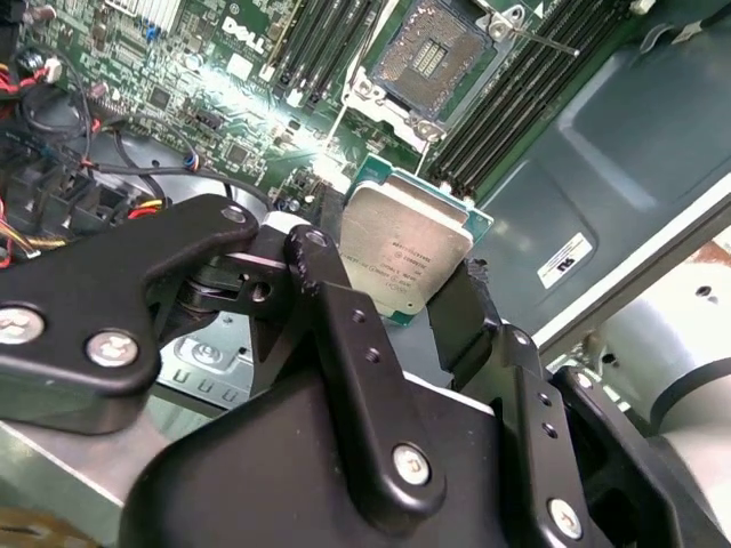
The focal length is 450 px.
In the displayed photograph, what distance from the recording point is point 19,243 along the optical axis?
0.236m

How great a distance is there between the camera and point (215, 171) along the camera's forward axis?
12.54 inches

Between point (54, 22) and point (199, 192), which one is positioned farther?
point (199, 192)

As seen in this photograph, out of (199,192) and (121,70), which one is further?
(199,192)

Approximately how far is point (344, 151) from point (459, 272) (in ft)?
0.611

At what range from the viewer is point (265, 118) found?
0.296 metres

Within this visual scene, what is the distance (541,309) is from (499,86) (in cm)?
14.8

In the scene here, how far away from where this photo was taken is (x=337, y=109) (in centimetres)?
29.2

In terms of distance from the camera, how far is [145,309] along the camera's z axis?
71 millimetres

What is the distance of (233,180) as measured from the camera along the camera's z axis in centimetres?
31.5

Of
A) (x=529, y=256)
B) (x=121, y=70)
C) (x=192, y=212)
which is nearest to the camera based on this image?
(x=192, y=212)

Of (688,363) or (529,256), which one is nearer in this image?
(529,256)

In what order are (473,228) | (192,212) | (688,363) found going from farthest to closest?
(688,363), (473,228), (192,212)

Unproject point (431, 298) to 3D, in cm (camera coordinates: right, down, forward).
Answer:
(2.3, 0.9, 15.9)

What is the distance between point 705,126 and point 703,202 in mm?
53

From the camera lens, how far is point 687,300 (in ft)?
1.177

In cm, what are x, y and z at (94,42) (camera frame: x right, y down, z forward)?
(-16.3, -13.9, 27.0)

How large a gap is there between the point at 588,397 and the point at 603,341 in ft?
1.101

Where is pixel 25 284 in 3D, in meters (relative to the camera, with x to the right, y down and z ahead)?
(-0.049, 0.002, 0.064)

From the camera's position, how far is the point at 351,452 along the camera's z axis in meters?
0.064

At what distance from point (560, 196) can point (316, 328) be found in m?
0.213

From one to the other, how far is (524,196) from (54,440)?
27.7cm

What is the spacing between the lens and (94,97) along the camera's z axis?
28.7cm
